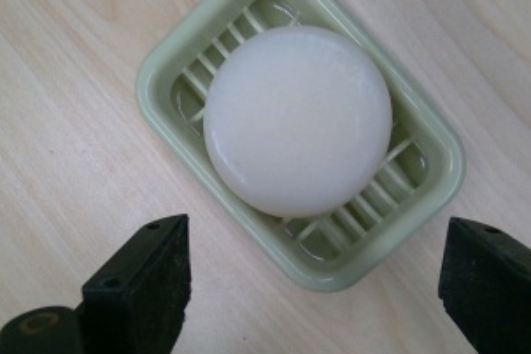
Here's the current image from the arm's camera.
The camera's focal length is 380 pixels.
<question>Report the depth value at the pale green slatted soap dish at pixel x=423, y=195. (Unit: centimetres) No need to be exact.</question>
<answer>15</answer>
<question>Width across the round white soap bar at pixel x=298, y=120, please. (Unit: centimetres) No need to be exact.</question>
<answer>6</answer>
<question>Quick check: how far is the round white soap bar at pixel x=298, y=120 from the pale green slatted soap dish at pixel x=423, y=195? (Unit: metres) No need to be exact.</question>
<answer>0.06</answer>
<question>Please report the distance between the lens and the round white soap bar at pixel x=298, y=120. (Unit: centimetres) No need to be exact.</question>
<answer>13</answer>
